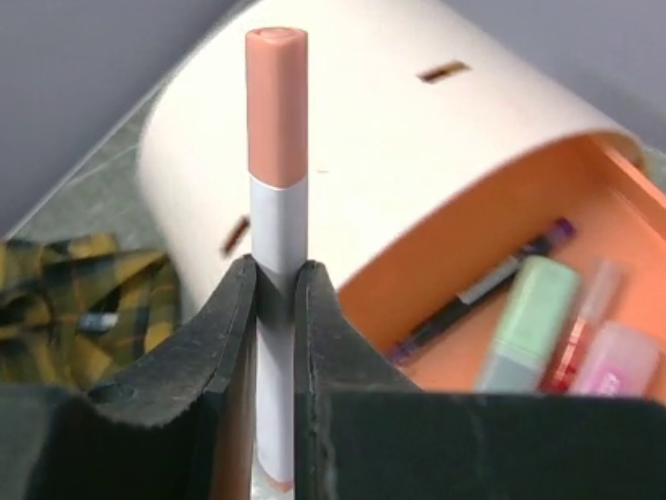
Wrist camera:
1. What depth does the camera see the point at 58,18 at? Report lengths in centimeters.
approximately 62.9 cm
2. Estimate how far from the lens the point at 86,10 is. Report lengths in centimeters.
approximately 64.3 cm
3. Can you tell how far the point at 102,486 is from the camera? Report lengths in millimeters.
approximately 40 mm
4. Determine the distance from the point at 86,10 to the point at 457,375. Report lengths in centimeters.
approximately 56.9 cm
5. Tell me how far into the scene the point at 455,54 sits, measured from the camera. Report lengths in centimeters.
approximately 27.9 cm
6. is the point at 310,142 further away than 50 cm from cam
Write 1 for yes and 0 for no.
0
